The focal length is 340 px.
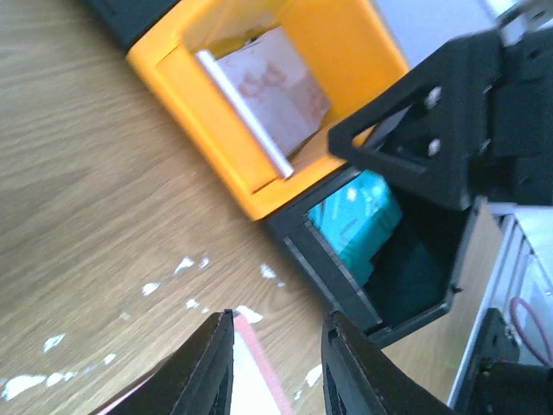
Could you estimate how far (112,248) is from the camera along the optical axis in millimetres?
181

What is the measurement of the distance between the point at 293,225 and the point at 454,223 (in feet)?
0.53

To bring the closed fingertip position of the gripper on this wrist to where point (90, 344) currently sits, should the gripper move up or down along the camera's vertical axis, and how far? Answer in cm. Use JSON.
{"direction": "down", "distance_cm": 3.1}

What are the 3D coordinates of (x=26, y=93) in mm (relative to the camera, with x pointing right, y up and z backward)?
(-130, 61, -175)

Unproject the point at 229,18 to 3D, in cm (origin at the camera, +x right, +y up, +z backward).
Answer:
(-2.9, 12.3, -21.4)

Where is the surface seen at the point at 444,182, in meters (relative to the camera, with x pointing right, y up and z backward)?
(0.068, 0.011, -0.135)

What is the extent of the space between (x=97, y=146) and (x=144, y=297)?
8.9cm

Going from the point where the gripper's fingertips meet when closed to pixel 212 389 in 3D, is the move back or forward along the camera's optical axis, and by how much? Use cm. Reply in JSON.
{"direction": "back", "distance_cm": 1.7}

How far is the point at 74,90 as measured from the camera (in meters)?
0.19

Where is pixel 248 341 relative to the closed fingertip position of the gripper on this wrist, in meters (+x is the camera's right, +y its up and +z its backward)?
(-0.018, -0.048, -0.117)

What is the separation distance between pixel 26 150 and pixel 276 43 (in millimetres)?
208

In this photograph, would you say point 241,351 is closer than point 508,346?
Yes

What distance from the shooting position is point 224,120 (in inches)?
7.50

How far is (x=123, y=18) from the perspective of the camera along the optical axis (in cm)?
18.3

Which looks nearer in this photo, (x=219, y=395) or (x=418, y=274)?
(x=219, y=395)

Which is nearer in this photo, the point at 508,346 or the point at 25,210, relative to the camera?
the point at 25,210

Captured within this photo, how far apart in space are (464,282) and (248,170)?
1.088 feet

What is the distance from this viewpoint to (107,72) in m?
0.20

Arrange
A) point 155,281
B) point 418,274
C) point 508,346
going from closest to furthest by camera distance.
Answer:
point 155,281 < point 418,274 < point 508,346

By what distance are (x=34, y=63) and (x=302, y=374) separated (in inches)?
9.77

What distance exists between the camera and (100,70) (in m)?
0.20

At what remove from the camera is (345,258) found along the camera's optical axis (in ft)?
0.88

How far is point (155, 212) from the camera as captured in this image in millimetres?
200

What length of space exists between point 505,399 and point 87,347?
14.37 inches

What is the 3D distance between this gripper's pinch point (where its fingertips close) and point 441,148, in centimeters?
9.7

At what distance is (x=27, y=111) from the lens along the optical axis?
0.568ft

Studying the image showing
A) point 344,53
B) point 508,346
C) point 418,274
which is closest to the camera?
point 418,274
